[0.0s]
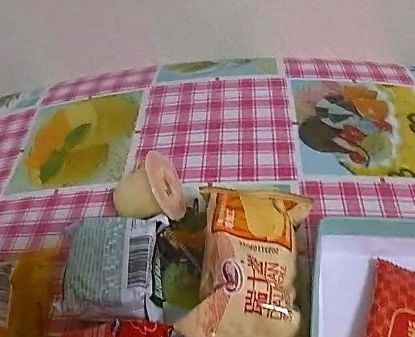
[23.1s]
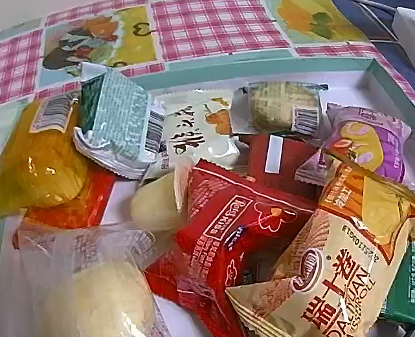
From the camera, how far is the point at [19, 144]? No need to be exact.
Approximately 8 in.
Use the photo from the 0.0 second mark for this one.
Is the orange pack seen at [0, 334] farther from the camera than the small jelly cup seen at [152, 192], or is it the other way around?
the small jelly cup
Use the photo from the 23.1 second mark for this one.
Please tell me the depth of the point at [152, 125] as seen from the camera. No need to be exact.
That's 10 in.
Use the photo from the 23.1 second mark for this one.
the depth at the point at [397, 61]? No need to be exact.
14 in or so.
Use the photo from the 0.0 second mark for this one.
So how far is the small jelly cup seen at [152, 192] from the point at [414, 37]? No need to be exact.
~12 in
